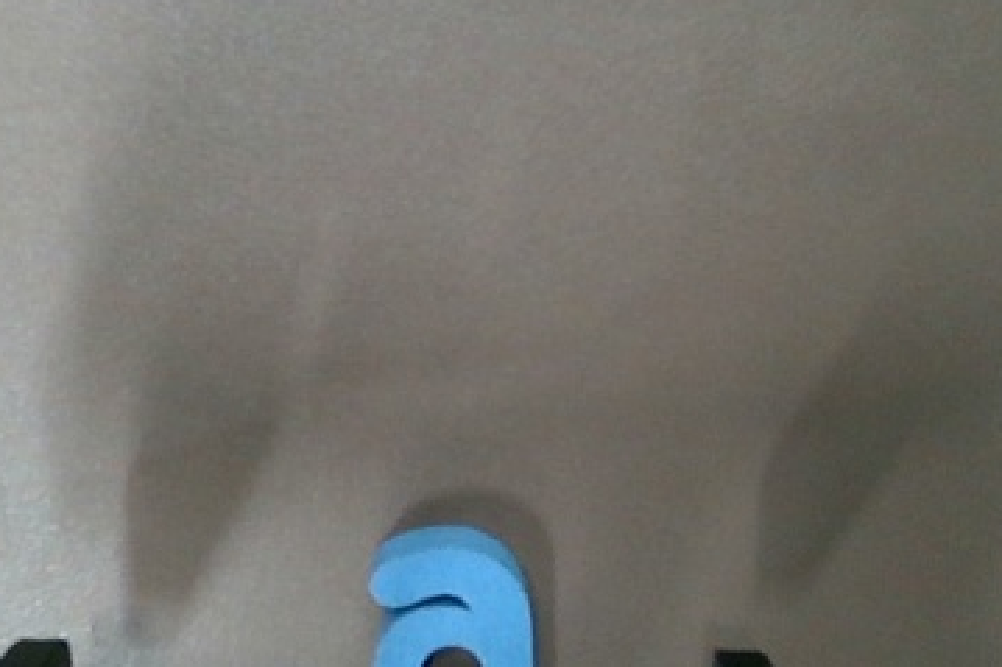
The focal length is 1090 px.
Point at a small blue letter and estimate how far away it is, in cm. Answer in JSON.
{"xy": [447, 587], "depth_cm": 15.2}
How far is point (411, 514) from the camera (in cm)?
15.9
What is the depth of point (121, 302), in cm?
15.2
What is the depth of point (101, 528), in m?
0.16
